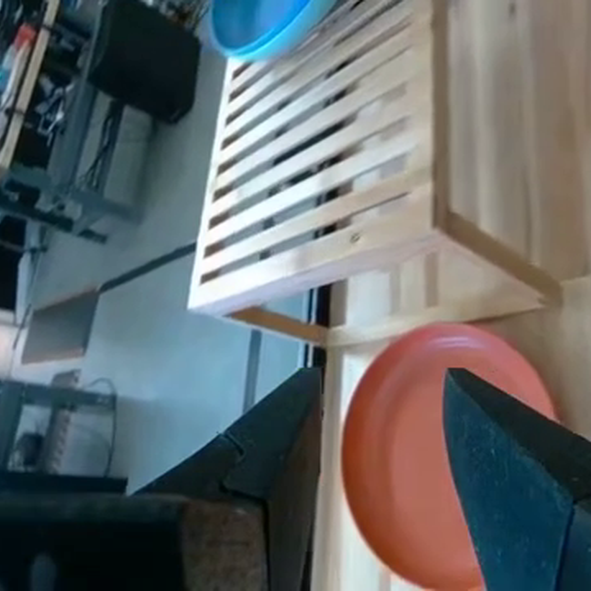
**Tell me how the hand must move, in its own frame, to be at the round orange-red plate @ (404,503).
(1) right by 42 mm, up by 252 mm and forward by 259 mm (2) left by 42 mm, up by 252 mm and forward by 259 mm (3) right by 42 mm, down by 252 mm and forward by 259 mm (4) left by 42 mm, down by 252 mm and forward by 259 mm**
(3)

